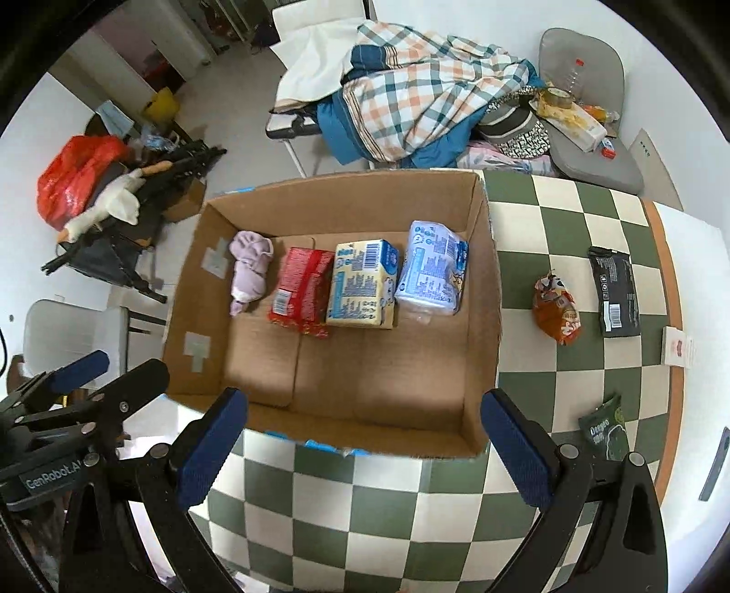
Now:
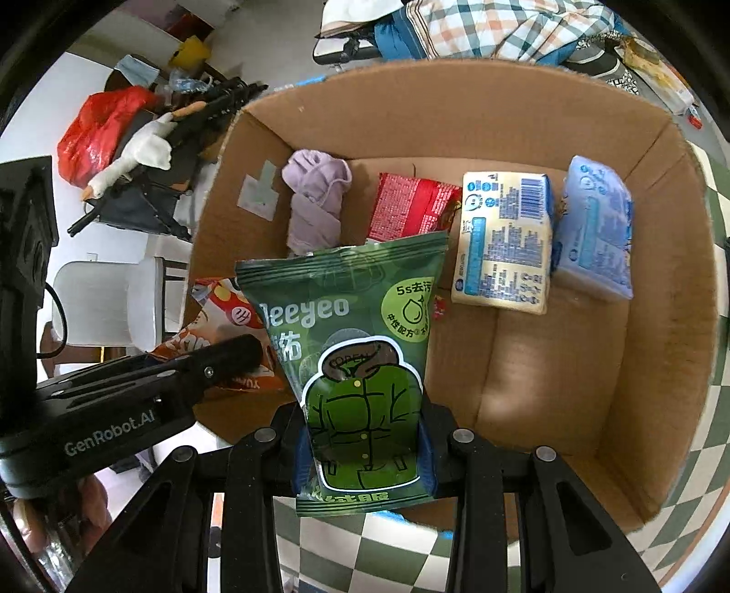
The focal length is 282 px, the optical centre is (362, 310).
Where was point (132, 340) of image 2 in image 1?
[95, 384]
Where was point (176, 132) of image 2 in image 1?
[144, 189]
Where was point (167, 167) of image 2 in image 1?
[134, 222]
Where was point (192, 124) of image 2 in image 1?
[158, 182]
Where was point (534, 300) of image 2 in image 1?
[371, 316]
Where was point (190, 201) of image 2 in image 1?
[152, 257]
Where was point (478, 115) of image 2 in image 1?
[345, 206]
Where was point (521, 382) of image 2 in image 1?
[384, 374]
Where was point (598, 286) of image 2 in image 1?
[425, 304]
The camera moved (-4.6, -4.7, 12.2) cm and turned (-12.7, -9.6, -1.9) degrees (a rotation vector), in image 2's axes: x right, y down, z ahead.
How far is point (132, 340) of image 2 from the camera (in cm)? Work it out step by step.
Same point in image 1: (95, 384)
Lens distortion: too large to triangulate
Estimated depth ~ 98.1 cm
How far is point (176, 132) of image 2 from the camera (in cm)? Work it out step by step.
Same point in image 1: (144, 189)
Lens distortion: too large to triangulate
Estimated depth ~ 101.8 cm
